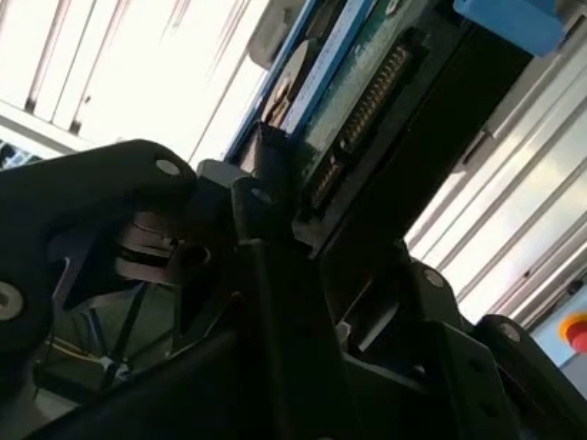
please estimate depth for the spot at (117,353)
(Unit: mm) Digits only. 1310
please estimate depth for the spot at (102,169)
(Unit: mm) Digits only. 100
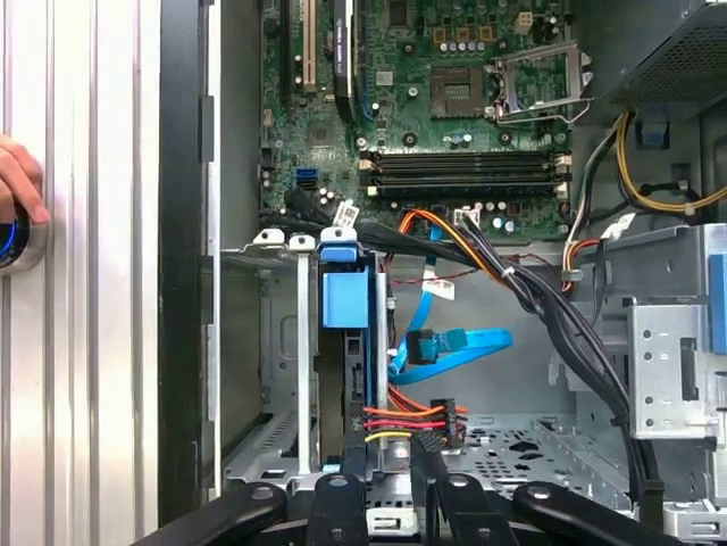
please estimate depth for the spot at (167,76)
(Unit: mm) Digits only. 207
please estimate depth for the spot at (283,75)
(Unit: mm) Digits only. 361
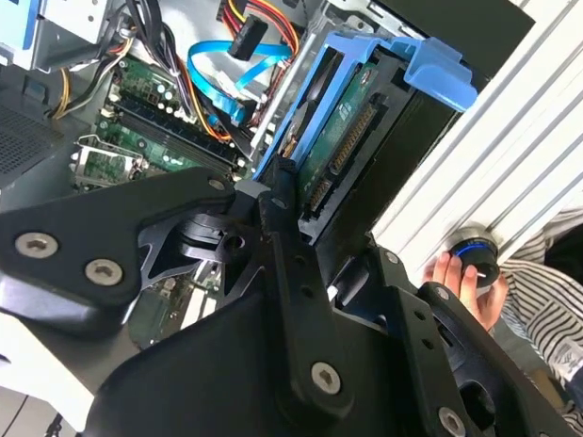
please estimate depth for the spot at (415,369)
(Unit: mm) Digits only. 75
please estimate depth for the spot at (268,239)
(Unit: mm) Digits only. 98
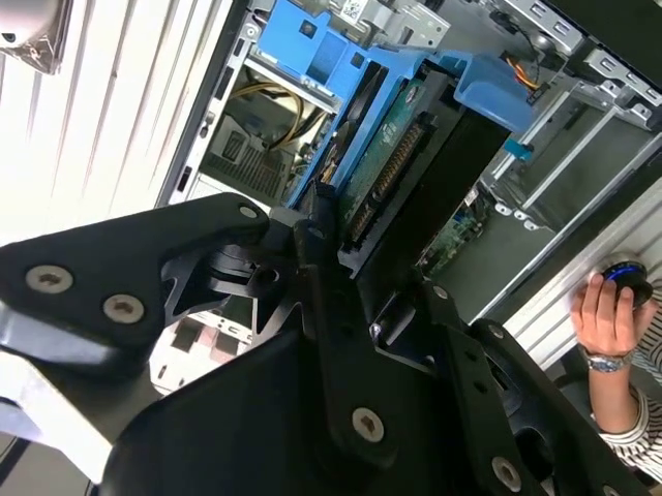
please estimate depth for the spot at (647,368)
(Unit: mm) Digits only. 896
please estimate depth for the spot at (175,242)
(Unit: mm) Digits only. 87
